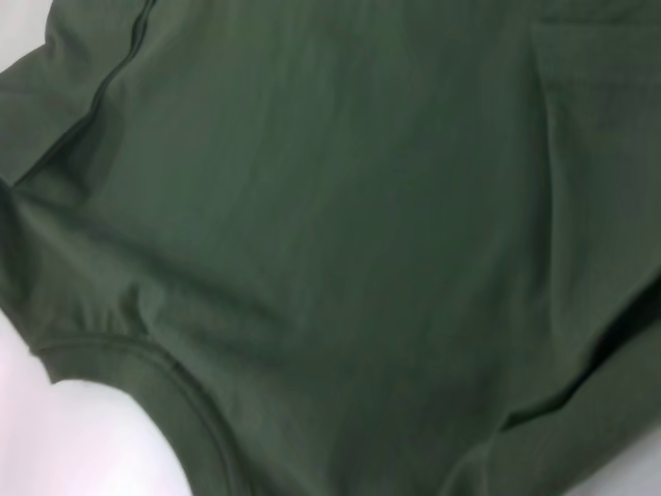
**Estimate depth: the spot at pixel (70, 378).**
0.378m

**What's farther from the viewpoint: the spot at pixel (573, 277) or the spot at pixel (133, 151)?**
the spot at pixel (133, 151)

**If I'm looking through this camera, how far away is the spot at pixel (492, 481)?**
0.239m

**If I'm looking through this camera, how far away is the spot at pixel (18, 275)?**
0.417m

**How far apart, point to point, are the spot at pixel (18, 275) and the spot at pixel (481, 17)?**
0.331m

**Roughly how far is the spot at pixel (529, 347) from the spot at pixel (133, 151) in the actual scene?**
0.263m

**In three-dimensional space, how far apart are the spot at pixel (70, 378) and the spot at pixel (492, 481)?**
0.259m

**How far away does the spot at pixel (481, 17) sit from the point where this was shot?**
0.269m

